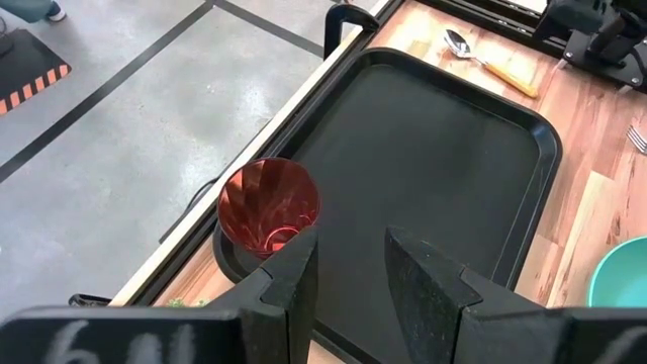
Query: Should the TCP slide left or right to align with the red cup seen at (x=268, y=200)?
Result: left
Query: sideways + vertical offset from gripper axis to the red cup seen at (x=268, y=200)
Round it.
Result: 7 centimeters to the left; 8 centimeters down
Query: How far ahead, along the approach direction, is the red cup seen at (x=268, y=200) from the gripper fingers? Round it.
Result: 22 centimeters
